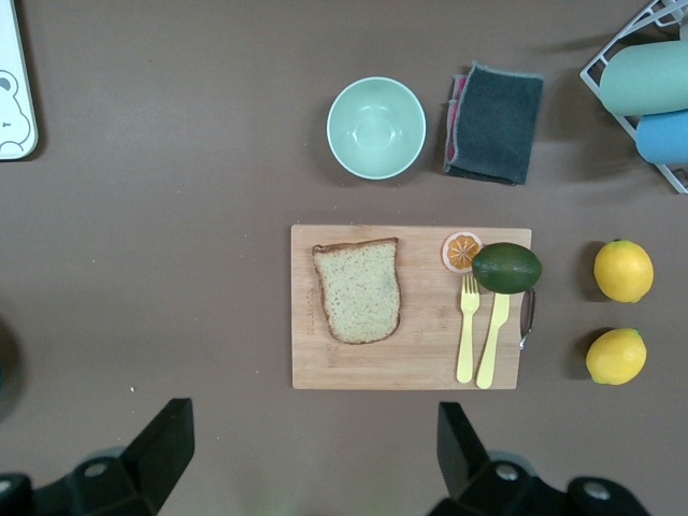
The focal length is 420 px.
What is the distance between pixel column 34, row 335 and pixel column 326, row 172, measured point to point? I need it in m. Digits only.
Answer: 0.482
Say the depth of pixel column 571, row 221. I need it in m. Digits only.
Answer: 0.580
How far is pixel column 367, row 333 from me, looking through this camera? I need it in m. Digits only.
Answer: 0.572
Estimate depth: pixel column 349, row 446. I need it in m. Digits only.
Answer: 0.634
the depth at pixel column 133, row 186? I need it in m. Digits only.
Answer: 0.562
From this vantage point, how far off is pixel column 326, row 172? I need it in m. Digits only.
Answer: 0.564
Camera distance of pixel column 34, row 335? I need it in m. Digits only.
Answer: 0.595
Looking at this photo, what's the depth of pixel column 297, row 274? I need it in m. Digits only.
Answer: 0.574
